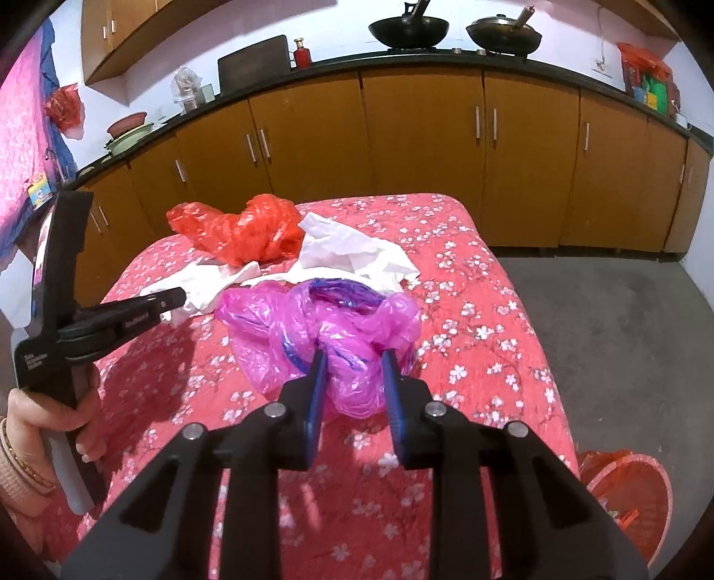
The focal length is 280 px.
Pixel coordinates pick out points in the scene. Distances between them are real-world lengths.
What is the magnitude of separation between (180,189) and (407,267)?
1.170 meters

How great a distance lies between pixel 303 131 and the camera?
0.776m

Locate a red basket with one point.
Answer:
(625,499)

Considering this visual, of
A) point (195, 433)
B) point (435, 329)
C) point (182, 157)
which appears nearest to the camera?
point (195, 433)

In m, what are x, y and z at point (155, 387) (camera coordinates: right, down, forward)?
(-0.165, 0.080, 0.172)

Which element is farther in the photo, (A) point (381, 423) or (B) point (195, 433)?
(A) point (381, 423)

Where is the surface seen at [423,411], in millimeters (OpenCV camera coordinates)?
(20, 36, 75)

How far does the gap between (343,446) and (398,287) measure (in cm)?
12.3

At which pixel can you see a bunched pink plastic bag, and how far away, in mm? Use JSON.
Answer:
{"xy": [321, 312], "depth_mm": 127}

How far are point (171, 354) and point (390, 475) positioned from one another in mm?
202

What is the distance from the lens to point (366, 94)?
67.5 cm

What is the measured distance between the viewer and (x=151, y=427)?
14.4 cm

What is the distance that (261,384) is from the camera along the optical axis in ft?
0.415

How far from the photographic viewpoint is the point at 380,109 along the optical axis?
70.2 cm

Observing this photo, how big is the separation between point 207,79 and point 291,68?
0.519 m

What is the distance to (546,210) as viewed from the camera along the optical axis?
811mm

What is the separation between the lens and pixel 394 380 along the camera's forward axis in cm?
9.3

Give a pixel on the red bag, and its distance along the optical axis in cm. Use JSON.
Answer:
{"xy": [241, 227], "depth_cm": 24.5}

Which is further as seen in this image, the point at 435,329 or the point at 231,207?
the point at 231,207

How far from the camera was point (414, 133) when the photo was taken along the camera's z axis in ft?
2.427
